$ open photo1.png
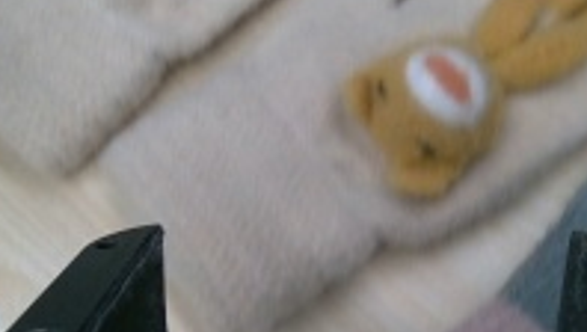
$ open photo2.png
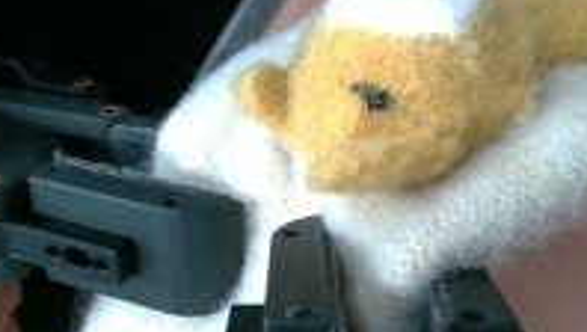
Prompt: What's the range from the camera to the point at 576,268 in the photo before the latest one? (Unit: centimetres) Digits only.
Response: 9.1

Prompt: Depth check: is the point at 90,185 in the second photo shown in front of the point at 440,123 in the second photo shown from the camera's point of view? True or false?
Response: False

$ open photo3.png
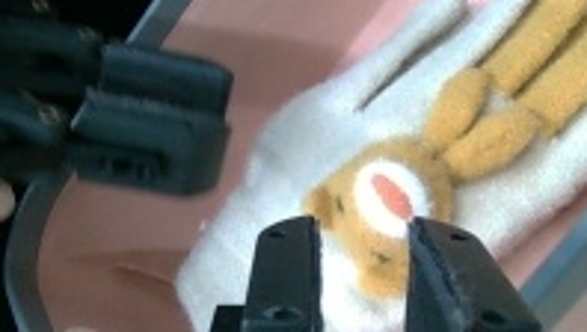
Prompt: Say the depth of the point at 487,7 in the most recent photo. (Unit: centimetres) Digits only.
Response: 22.5

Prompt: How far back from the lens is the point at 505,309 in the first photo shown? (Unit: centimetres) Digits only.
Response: 15.5

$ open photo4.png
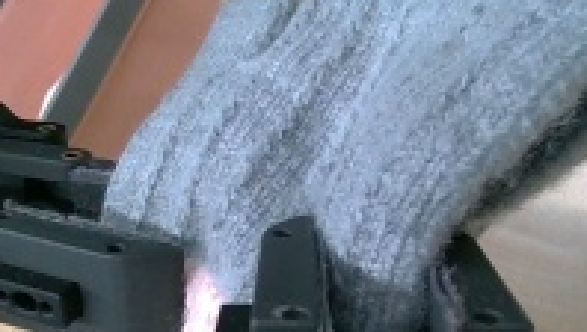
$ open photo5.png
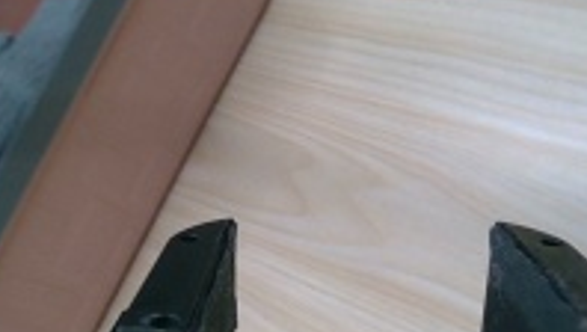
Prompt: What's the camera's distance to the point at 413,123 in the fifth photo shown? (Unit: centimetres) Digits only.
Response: 26.1

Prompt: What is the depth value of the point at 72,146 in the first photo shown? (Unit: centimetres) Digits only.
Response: 19.7

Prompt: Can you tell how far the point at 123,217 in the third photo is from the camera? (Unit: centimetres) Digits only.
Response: 28.1

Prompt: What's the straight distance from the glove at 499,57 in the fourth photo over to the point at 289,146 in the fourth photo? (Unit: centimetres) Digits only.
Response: 3.6

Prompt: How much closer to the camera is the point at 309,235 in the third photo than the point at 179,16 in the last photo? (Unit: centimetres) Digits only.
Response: 20.7

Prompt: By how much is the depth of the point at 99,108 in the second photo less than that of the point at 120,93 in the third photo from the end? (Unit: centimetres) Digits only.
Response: 4.2

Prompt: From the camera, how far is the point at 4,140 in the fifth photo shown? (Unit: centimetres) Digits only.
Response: 30.4

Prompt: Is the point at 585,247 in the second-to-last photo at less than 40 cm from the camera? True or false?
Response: True

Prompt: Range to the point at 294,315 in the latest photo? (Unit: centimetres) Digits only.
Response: 25.8

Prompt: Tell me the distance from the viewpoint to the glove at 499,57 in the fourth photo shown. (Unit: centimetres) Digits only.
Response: 8.7

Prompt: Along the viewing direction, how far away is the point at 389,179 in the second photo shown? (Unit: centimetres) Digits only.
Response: 9.1

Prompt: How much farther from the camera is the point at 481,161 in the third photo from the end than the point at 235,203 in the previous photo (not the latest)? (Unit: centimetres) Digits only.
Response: 8.5

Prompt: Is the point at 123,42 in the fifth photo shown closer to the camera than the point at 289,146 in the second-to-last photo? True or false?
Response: False

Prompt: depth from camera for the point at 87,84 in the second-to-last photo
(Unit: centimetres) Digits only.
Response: 28.8

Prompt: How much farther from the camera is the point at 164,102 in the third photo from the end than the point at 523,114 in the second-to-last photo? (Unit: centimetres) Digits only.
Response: 12.6

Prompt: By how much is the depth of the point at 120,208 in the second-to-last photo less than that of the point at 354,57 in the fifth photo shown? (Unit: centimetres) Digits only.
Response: 16.7

